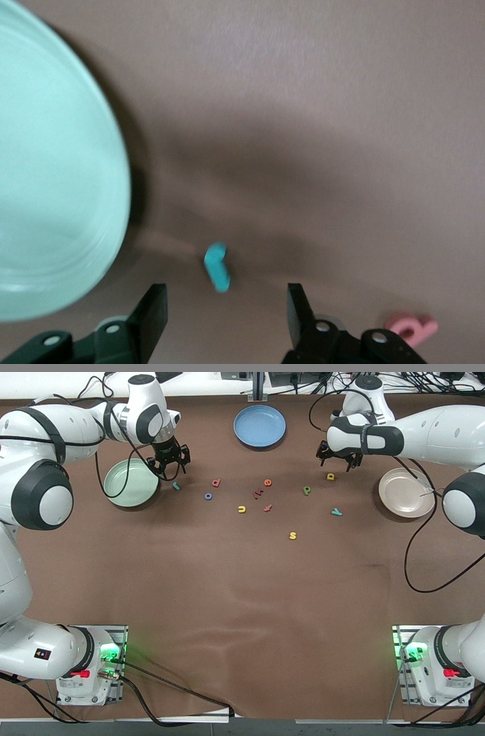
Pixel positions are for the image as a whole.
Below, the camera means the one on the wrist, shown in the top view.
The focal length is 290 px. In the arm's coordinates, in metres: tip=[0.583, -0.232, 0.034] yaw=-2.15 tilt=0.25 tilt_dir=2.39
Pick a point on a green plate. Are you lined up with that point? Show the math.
Green plate: at (54, 189)
Spot straight below the gripper: (232, 256)
Offset right in the image ≈ -0.112 m
Offset up in the image ≈ 0.051 m
Image right, in the arm's axes = (cos(yaw), sin(yaw)) = (cos(-2.15), sin(-2.15)) = (-0.547, -0.837)
Image up, in the arm's axes = (-sin(yaw), cos(yaw)) = (0.837, -0.547)
Move = offset right · image right + offset up · image up = -0.112 · (-0.547, -0.837) + 0.051 · (0.837, -0.547) = (0.104, 0.066) m
Target = tip + move = (0.583, -0.232) + (0.104, 0.066) = (0.687, -0.166) m
Distance to move = √(0.104² + 0.066²) = 0.123 m
Lined up (within 0.02 m)? 0.123 ≥ 0.02, so no
